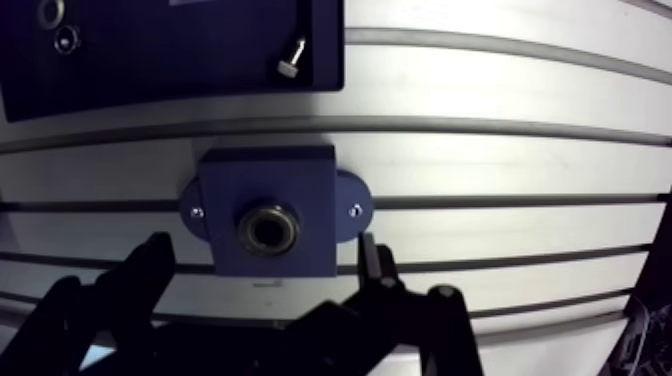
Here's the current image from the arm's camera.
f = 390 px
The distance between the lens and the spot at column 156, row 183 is 22.7 centimeters.
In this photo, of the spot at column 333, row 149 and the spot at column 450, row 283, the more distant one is the spot at column 450, row 283.
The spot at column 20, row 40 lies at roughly 16.4 centimeters from the camera.
